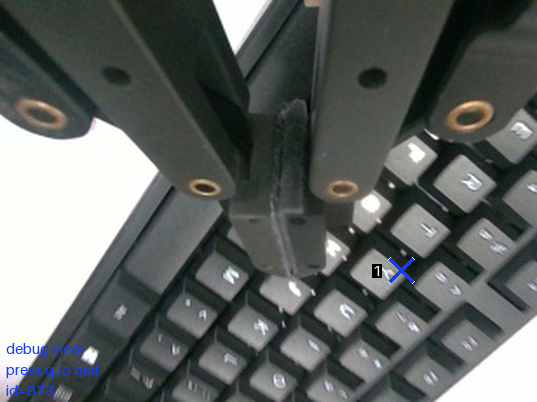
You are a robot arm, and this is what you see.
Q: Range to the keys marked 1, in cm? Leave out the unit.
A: 11.9
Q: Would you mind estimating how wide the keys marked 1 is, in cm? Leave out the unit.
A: 1.7
